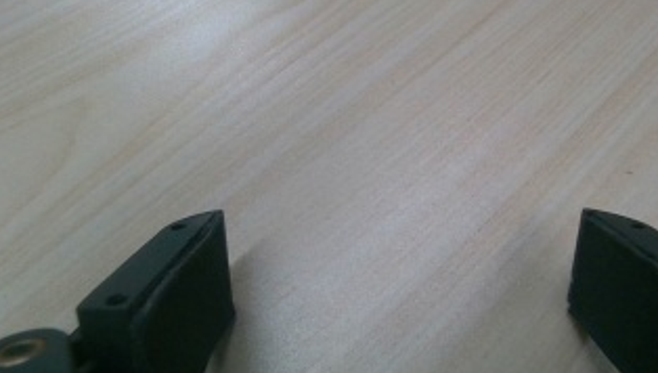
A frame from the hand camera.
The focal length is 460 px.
[request] Which is farther out, the surface at [114, 256] or the surface at [166, 61]?
[reply] The surface at [166, 61]
[request] checking depth order, the surface at [642, 239] or the surface at [631, 143] nearer the camera?
[reply] The surface at [642, 239]
[request] What's the spatial distance between the surface at [114, 256] and the surface at [198, 118]? A rough figure will do. Spell it out.
[reply] Forty-four millimetres
[request] Of the surface at [53, 223] and the surface at [439, 13], which lies nearer to the camera?
[reply] The surface at [53, 223]
[request] Does the surface at [198, 118] lie beyond 90 millimetres of the camera?
[reply] Yep
